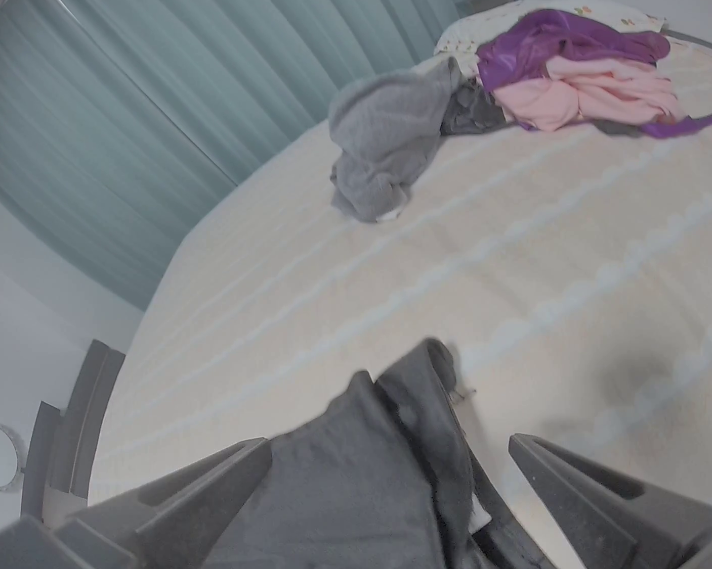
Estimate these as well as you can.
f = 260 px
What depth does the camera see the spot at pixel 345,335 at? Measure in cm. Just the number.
22.7
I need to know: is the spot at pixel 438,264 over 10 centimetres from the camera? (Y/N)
Y
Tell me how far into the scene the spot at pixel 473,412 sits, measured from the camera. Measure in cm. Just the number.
13.3
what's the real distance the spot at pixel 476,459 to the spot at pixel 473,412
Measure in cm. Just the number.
2.8
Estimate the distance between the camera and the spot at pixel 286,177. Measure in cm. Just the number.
69.4
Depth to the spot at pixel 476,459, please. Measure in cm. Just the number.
11.6
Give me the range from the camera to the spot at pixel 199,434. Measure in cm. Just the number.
27.0
